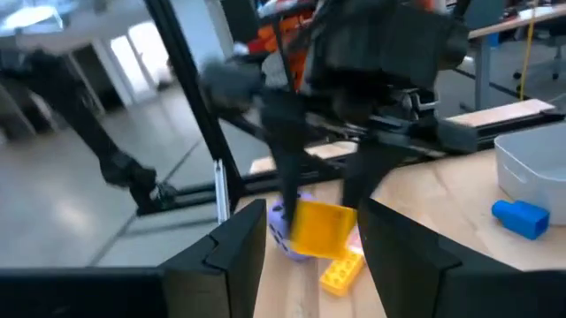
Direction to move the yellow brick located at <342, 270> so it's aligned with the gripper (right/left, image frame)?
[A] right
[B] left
B
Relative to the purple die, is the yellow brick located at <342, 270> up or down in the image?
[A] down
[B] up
A
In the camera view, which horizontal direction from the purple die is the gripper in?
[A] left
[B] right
B
